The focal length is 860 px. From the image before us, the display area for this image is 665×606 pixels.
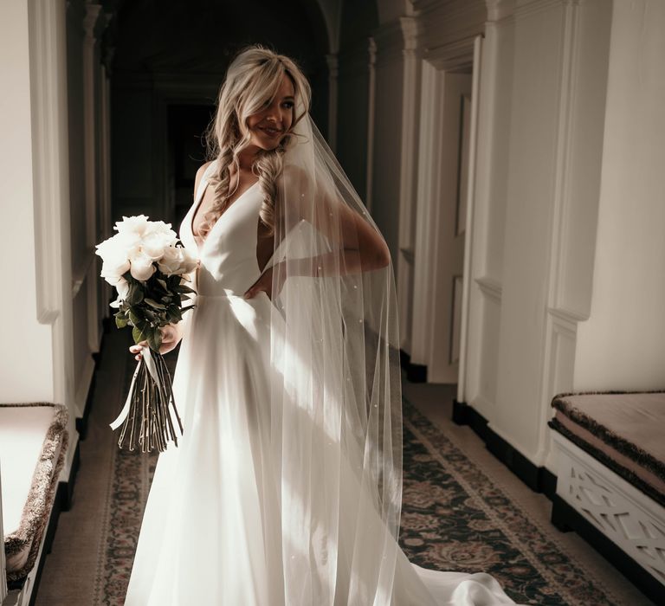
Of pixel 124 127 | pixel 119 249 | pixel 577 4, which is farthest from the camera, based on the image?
pixel 124 127

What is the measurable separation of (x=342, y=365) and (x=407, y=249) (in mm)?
4635

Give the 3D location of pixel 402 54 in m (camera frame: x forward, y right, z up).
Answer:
(7.14, 0.58, 2.05)

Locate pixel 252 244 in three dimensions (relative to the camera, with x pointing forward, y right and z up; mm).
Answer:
(2805, -260, 190)

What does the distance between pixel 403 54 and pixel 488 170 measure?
197 cm

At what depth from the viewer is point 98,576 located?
3.62 metres

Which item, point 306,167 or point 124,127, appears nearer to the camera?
point 306,167

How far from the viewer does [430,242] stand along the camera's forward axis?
696 centimetres

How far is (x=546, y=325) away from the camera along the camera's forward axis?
4.64 meters

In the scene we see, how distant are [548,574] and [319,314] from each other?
67.5 inches

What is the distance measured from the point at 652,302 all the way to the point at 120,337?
5.81 meters

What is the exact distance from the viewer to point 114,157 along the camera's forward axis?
1122 centimetres

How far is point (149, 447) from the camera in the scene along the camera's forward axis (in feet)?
9.12

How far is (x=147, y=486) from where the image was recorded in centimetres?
469

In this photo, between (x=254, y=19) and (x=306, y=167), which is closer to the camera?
(x=306, y=167)

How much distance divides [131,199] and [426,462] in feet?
24.0

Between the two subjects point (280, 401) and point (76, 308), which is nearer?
point (280, 401)

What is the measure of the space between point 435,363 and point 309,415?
14.3ft

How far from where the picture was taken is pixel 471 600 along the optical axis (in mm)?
3219

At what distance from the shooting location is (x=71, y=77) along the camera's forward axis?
18.2ft

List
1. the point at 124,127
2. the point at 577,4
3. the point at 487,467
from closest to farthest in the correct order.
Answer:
the point at 577,4 → the point at 487,467 → the point at 124,127

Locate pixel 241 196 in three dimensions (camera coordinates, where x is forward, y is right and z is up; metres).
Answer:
(2.80, -0.30, 0.34)

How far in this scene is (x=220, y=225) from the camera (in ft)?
9.15
